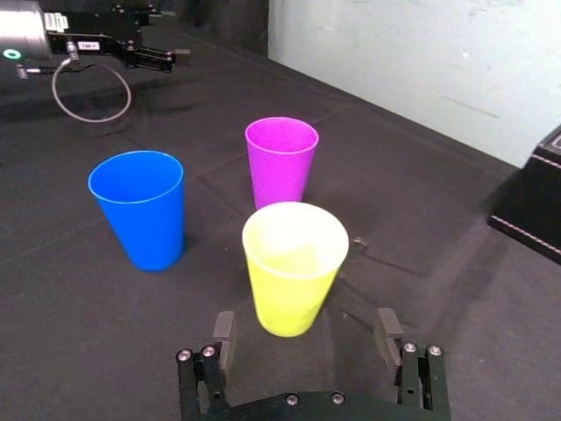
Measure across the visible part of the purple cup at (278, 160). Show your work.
Real span ≈ 5.6 cm
Edges: (249, 165), (313, 156)
Span in pixels = √((313 − 249)² + (165 − 156)²) = 65 px
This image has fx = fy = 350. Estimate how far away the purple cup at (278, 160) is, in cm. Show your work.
Depth = focal length × real span / span in pixels = 350 × 5.6 / 65 = 30.2 cm
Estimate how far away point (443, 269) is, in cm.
30.6
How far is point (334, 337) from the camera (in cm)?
24.9
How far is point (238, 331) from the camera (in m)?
0.25
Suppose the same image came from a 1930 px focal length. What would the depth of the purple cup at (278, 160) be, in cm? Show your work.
Depth = focal length × real span / span in pixels = 1930 × 5.6 / 65 = 166.3 cm
